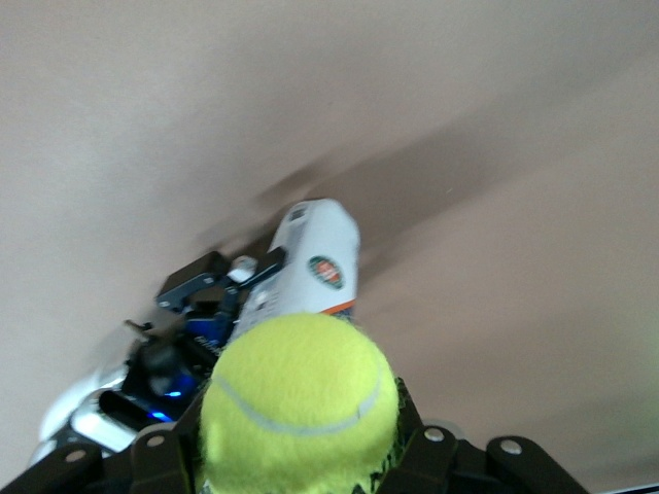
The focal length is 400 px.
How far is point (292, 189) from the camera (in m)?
0.369
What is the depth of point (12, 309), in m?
0.480
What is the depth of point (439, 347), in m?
0.477
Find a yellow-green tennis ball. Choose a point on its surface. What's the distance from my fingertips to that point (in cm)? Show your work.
Where the fingertips would meet: at (305, 393), depth ≈ 16.4 cm
Yellow-green tennis ball: at (301, 406), depth ≈ 9.7 cm
Forward = object depth - fingertip depth = 9.7 - 16.4 = -6.7 cm
Right of the fingertips ≈ 0.3 cm
Down from the fingertips ≈ -2.1 cm
Total distance = √(forward² + right² + down²) = √((-6.7)² + 0.3² + (-2.1)²) = 7.0 cm
